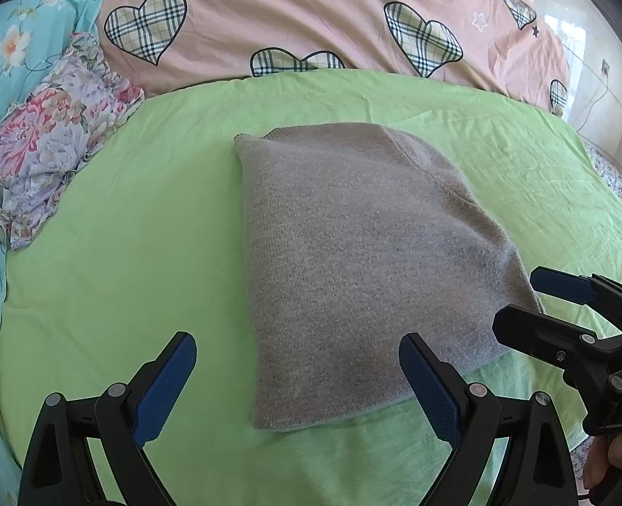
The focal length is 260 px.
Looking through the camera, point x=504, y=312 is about 9.3 centimetres away.
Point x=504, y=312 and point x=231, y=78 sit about 59.5 centimetres from each other.
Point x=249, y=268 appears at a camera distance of 16.6 centimetres.
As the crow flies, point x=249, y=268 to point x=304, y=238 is 4.1 centimetres.
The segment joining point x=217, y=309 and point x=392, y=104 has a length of 45.3 centimetres.
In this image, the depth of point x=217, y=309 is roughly 19.3 centimetres.
